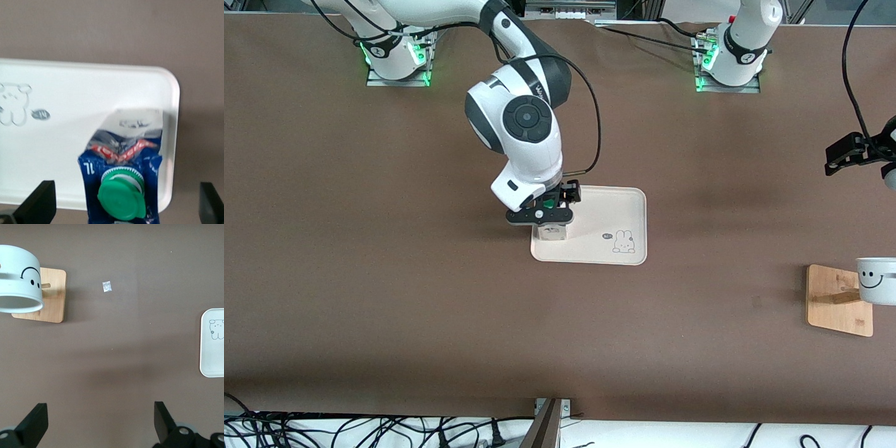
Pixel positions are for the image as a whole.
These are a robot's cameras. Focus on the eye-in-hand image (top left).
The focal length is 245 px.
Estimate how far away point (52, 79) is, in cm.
36.1
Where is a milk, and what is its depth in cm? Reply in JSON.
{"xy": [122, 184], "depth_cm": 16.6}
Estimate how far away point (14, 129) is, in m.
0.375
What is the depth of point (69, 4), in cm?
34.7
